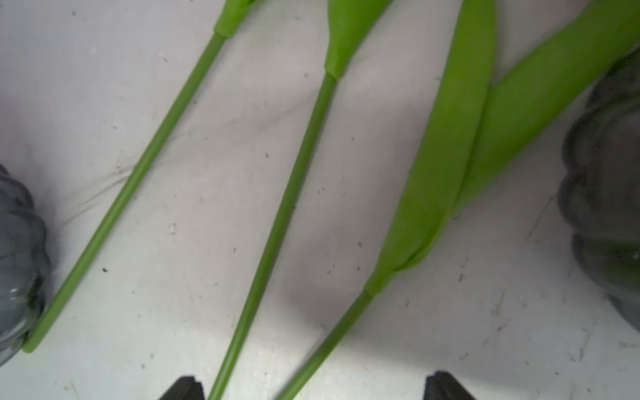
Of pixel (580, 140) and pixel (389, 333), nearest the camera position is pixel (580, 140).
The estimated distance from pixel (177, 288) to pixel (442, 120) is 121 mm.
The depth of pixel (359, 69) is 125 mm.
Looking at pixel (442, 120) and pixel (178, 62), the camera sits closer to pixel (442, 120).
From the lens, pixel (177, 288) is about 137 mm away.
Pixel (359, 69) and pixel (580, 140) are 76 mm apart.
